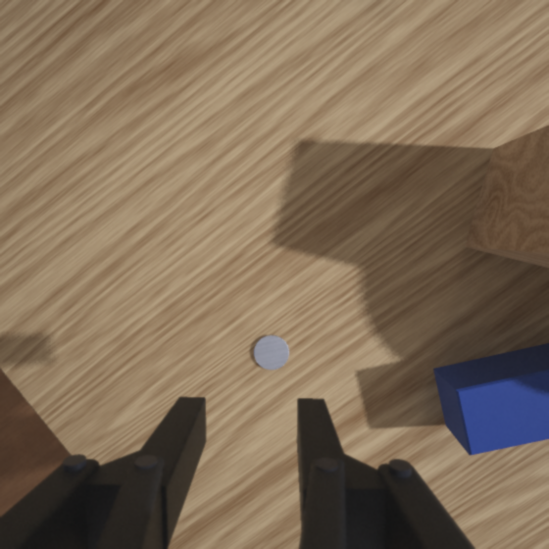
The camera is separated from pixel (434,173) by 8.9 in.
The range from the camera to the coin @ (271,352) is 9.2 in.
Seen from the camera, the block @ (497,399) lies at a depth of 7.9 in.
The depth of pixel (38,399) is 9.6 in.
